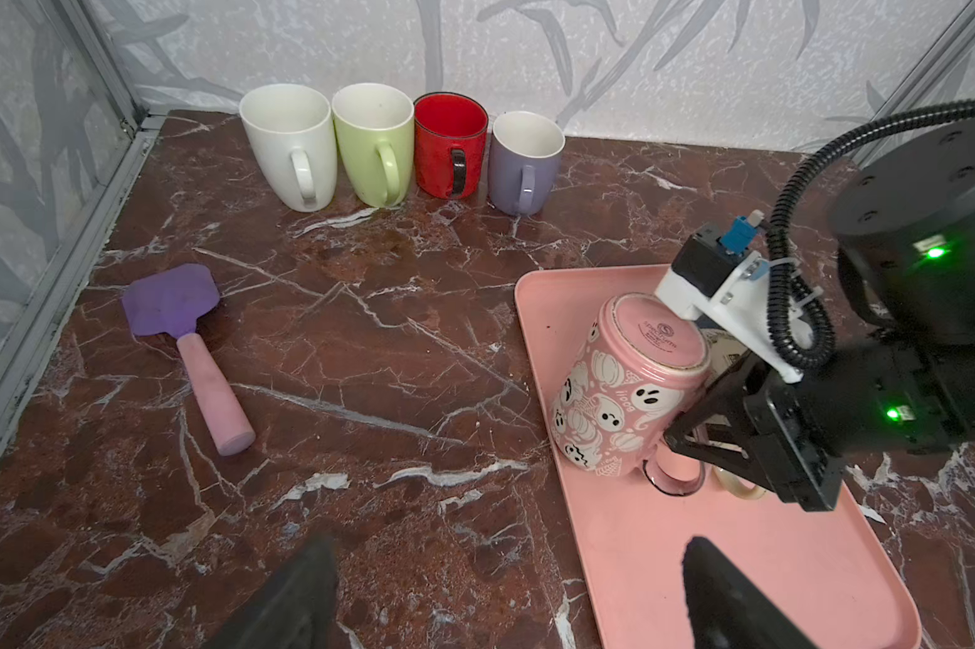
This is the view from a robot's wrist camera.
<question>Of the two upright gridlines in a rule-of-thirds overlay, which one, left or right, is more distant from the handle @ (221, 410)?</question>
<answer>Right</answer>
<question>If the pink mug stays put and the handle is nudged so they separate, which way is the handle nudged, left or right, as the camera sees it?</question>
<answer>Left</answer>
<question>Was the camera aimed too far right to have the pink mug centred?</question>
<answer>No</answer>
